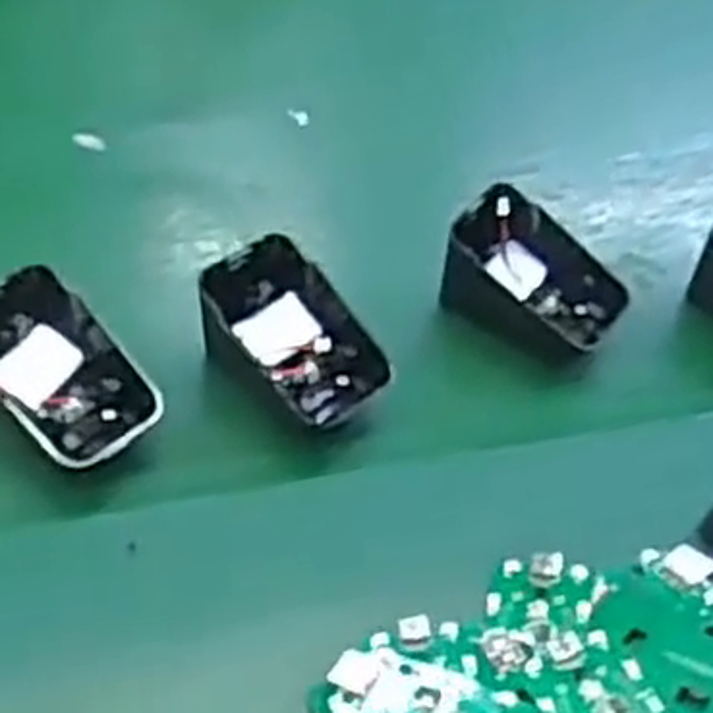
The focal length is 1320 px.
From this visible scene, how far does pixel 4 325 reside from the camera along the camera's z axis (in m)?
0.435

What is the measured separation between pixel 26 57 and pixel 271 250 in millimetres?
329

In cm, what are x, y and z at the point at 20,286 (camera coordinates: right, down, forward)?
(-11.3, -2.3, 44.2)

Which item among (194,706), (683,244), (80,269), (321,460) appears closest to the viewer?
(194,706)

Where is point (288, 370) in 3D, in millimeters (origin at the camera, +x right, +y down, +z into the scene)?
(-24, 5, 460)

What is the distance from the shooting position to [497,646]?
39.4 cm

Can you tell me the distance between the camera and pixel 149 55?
2.536 ft

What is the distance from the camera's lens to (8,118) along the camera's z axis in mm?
738

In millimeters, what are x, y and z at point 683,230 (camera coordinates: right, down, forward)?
(139, -53, 563)

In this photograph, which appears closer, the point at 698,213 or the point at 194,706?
the point at 194,706

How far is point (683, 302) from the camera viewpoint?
53.5 centimetres

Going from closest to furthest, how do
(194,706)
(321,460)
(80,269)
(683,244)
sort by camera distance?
(194,706) → (321,460) → (683,244) → (80,269)

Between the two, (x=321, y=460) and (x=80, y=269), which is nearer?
(x=321, y=460)

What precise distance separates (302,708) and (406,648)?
0.116ft

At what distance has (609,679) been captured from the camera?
0.380 m

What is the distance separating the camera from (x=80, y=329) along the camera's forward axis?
44.6cm

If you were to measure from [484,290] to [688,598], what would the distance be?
14.3 centimetres

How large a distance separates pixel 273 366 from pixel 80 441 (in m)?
0.071

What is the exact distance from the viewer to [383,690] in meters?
0.375

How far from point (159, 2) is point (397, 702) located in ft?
1.653

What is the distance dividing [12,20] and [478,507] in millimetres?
414

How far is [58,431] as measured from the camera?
1.410 ft
